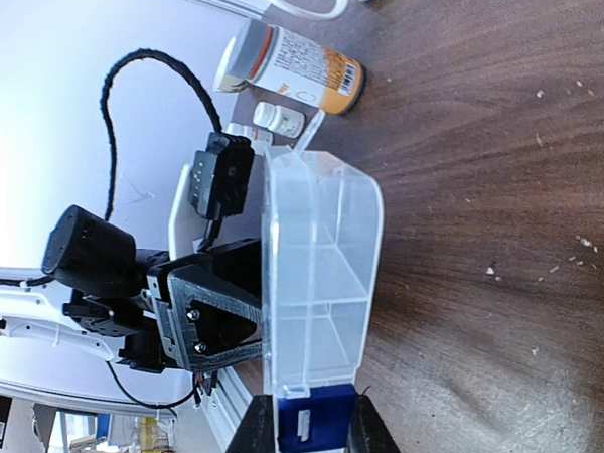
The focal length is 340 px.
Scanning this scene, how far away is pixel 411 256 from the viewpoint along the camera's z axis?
0.632 ft

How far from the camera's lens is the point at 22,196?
564 millimetres

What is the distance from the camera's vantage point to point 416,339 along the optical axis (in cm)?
17.5

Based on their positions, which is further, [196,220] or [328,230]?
[196,220]

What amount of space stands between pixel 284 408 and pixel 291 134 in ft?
1.056

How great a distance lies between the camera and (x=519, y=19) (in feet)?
0.457

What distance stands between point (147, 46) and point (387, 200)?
0.735 meters

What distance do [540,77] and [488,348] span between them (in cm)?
13.4

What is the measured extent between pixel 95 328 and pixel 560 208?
14.79 inches

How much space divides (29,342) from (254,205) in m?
0.633

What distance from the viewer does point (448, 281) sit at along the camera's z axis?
16.5cm

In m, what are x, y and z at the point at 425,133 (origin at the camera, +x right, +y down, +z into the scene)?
(0.077, -0.059, 0.199)

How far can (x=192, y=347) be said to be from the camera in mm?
188

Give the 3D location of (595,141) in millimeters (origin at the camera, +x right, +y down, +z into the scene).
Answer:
(122, -36, 103)

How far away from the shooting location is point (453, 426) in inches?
5.41

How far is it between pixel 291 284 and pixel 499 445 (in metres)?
0.130

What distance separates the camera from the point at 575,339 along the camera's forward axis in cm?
9.9

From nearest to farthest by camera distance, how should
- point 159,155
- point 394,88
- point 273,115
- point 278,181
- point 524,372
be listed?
point 278,181 → point 524,372 → point 394,88 → point 273,115 → point 159,155

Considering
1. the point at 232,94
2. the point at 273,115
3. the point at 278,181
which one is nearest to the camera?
the point at 278,181

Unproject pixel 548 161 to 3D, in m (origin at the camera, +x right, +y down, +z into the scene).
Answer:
(0.110, -0.030, 0.124)

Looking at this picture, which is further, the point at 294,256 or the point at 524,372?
the point at 524,372

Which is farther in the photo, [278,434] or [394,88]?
[394,88]

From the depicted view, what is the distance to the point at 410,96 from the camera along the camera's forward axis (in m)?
0.216
